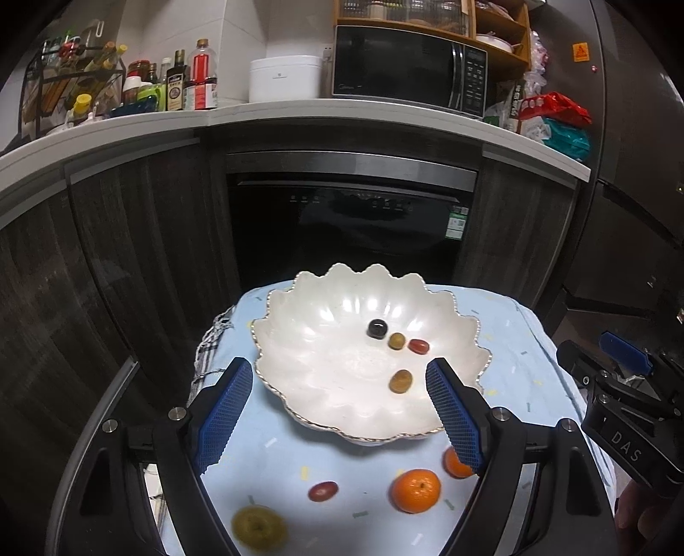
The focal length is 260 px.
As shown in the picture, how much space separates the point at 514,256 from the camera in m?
0.58

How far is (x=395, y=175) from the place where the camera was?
0.52m

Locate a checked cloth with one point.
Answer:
(210, 347)

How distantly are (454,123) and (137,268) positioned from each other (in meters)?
0.66

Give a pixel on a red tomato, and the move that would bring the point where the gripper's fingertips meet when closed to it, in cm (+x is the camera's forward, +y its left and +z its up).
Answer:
(418, 345), offset (21.2, -11.0, -4.0)

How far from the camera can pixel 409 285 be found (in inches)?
15.65

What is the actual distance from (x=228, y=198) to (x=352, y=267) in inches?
14.41

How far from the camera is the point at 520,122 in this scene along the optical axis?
20.66 inches

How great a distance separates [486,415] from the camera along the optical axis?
68mm

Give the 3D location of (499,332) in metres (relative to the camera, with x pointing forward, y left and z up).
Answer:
(0.386, -0.278, -0.070)

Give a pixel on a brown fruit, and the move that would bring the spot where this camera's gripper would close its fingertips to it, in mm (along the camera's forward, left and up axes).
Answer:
(401, 381), offset (156, -74, -70)

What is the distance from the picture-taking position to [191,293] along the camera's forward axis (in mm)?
550

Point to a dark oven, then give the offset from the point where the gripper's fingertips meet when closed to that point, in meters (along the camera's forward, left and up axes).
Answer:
[351,223], offset (0.465, -0.030, 0.195)

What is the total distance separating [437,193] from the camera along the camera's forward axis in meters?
0.53

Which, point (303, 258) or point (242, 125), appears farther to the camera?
point (303, 258)

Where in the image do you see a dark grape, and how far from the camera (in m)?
(377, 328), 0.359 m

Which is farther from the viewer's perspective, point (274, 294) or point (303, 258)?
point (303, 258)

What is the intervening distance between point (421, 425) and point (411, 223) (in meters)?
0.46

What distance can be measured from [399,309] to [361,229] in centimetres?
27.2

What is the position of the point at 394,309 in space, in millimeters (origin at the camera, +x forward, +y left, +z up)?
(401, -88, -27)

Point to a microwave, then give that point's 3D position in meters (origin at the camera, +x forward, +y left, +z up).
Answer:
[406, 77], at (0.513, -0.185, 0.578)

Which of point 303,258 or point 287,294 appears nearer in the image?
point 287,294

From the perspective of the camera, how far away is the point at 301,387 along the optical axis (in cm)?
28.5
